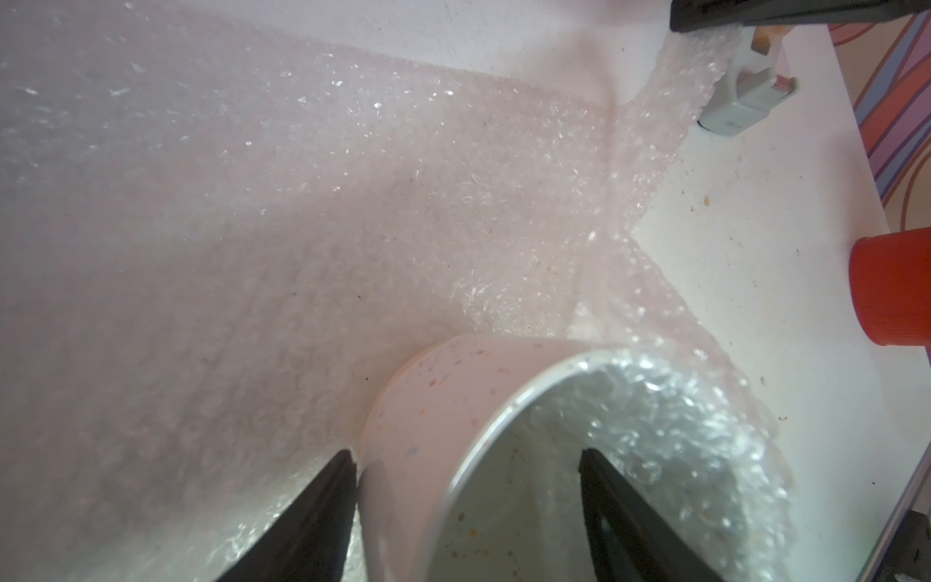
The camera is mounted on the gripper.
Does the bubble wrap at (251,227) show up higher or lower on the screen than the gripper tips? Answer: higher
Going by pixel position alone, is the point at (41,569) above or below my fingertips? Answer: below
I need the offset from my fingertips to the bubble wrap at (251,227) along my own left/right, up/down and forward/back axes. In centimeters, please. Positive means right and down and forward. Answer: -8.1, -5.1, 5.7
